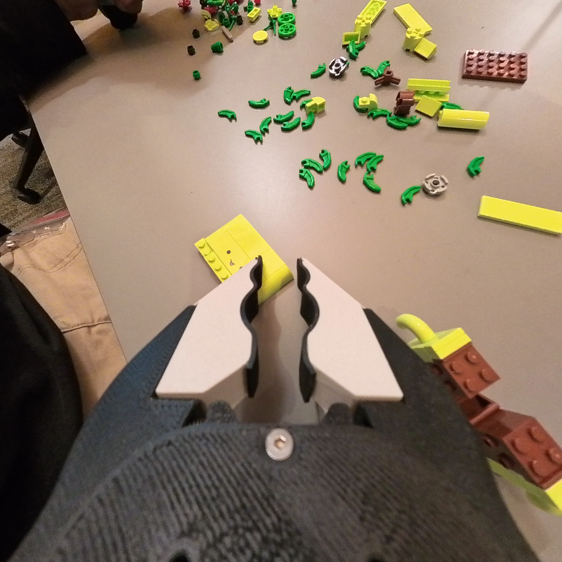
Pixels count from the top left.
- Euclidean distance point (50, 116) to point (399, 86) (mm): 340
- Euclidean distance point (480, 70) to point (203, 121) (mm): 242
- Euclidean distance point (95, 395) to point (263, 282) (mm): 153
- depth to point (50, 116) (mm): 238
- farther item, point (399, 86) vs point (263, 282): point (399, 86)
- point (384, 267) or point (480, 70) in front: point (384, 267)
